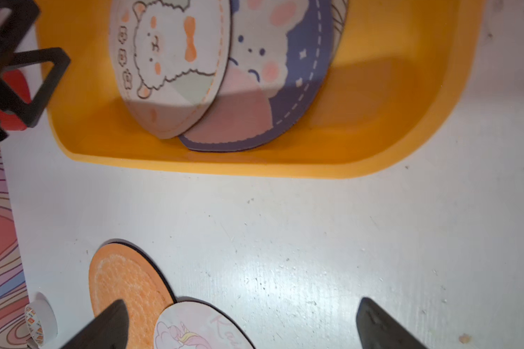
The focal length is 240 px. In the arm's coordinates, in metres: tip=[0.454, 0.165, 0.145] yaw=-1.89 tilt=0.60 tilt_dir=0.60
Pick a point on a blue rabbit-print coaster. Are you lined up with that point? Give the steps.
Blue rabbit-print coaster: pixel (275, 51)
Spot straight below the gripper: (319, 224)
Offset right in the picture ≈ -0.038 m
Offset up in the picture ≈ 0.138 m
Picture right, in the arm's axes = (cos(yaw), sin(yaw)) = (cos(-1.89), sin(-1.89)) = (-0.314, -0.949)
Picture up, in the arm's axes = (-sin(yaw), cos(yaw)) = (0.949, -0.314)
Move = offset right × picture right + offset up × picture up = -0.038 × (-0.314, -0.949) + 0.138 × (0.949, -0.314) = (0.143, -0.007) m
New position = tip + move = (0.454, 0.165) + (0.143, -0.007) = (0.597, 0.158) m
Length of the move = √(0.143² + (-0.007)²) = 0.143 m
Lined up (within 0.02 m)? 0.143 ≥ 0.02, so no
